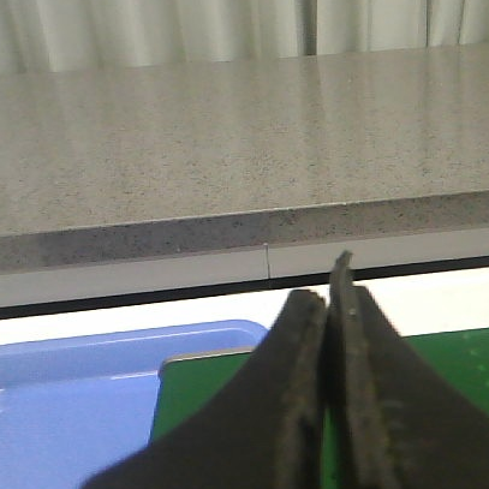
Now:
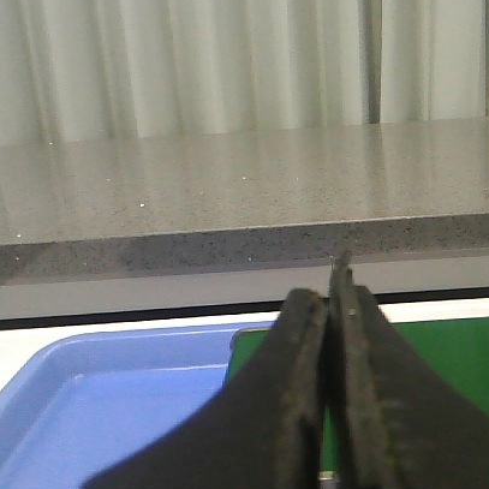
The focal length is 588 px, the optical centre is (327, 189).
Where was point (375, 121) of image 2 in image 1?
[312, 52]
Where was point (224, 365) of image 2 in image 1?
[155, 373]
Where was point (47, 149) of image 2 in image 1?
out of view
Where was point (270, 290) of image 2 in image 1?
[200, 275]
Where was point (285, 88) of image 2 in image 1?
[213, 16]
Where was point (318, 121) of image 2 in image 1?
[252, 52]
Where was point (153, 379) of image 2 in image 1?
[81, 392]
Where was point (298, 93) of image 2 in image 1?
[228, 22]
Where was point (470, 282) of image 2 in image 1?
[405, 260]
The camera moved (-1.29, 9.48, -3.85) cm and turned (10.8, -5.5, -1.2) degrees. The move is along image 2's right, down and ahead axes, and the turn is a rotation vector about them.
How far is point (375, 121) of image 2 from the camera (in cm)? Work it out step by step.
Same point in image 1: (312, 52)
Lens distortion: small
Without the rotation = (312, 52) rotated by (-10.8, 5.5, 1.2) degrees = (370, 165)
Parallax in y = 165 - 121 = 44 px
Pixels from centre = 165 - 189 = -24 px
Depth = (focal length * move down - pixels from centre * move ahead) / parallax = (588 * 9.48 - (-24) * (-3.85)) / 44 = (5574.24 - 92.4) / 44 = 5481.84 / 44 = 124.6 cm
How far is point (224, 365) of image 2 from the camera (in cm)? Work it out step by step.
Same point in image 1: (155, 373)
Lens distortion: small
Without the rotation = (155, 373) rotated by (-10.8, 5.5, 1.2) degrees = (199, 494)
Parallax in y = 494 - 365 = 129 px
Pixels from centre = 494 - 189 = 305 px
Depth = (focal length * move down - pixels from centre * move ahead) / parallax = (588 * 9.48 - 305 * (-3.85)) / 129 = (5574.24 - (-1174.25)) / 129 = 6748.49 / 129 = 52.3 cm
